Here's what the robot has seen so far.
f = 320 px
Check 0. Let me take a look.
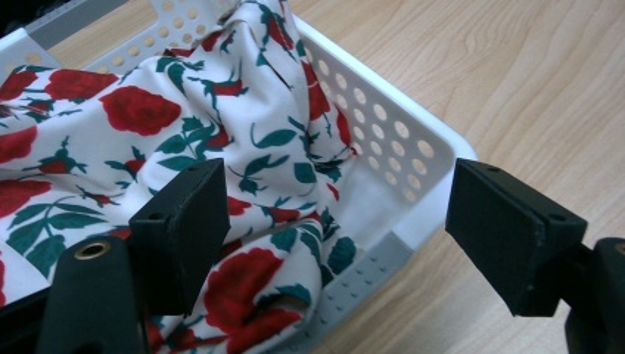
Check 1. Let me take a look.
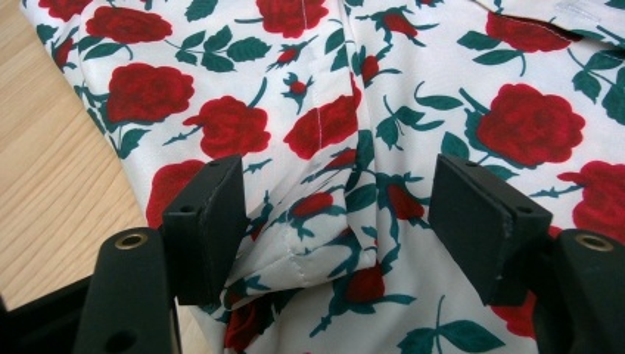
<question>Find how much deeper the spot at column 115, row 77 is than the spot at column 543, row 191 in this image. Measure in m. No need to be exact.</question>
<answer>0.04 m</answer>
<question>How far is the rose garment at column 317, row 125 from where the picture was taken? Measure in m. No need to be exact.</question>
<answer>0.12 m</answer>
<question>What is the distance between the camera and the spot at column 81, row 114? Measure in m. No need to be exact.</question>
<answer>0.15 m</answer>
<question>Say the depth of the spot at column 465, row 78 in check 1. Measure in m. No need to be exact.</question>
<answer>0.13 m</answer>
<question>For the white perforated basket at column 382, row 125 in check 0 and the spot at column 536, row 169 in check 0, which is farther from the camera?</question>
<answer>The spot at column 536, row 169 in check 0</answer>
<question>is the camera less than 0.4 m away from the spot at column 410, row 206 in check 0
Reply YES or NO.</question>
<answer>YES</answer>
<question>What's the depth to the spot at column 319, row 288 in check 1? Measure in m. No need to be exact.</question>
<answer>0.10 m</answer>
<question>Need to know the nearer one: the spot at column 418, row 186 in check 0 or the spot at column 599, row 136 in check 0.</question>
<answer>The spot at column 418, row 186 in check 0</answer>
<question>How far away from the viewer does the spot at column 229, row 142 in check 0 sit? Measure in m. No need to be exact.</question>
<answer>0.14 m</answer>
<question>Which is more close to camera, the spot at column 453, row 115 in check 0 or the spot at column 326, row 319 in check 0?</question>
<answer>The spot at column 326, row 319 in check 0</answer>
